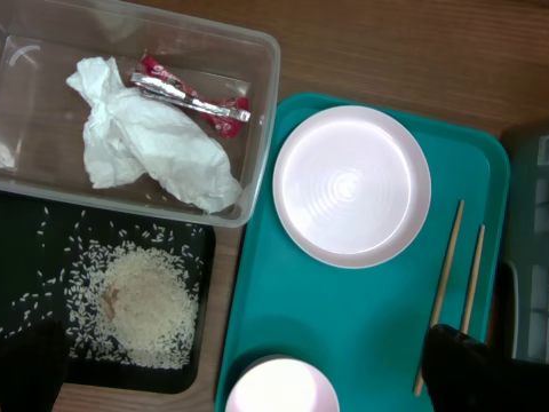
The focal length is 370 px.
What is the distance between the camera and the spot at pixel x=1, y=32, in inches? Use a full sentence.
The spot at pixel x=1, y=32 sits 15.2 inches from the camera.
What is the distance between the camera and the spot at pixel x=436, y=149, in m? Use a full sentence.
The camera is separated from the spot at pixel x=436, y=149 by 0.473 meters.
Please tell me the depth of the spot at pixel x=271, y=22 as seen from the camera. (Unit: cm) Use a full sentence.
From where the picture was taken, the spot at pixel x=271, y=22 is about 45.1 centimeters away.
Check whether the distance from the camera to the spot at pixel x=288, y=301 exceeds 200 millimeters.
Yes.
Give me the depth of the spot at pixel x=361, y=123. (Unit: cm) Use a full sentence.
The spot at pixel x=361, y=123 sits 44.5 centimeters from the camera.
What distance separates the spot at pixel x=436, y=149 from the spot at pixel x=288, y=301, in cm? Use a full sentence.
Measured in 3D, the distance from the spot at pixel x=436, y=149 to the spot at pixel x=288, y=301 is 26.1 centimeters.
